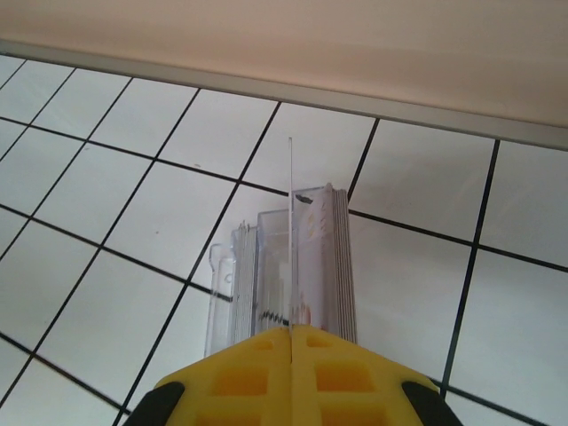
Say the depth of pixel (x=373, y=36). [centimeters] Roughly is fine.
29 centimetres
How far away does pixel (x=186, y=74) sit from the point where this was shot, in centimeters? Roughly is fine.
41 centimetres
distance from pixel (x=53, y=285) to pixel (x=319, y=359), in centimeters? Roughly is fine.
32 centimetres
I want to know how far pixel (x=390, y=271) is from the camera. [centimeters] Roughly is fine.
26 centimetres
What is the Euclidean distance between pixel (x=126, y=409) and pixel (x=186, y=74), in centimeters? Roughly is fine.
34 centimetres
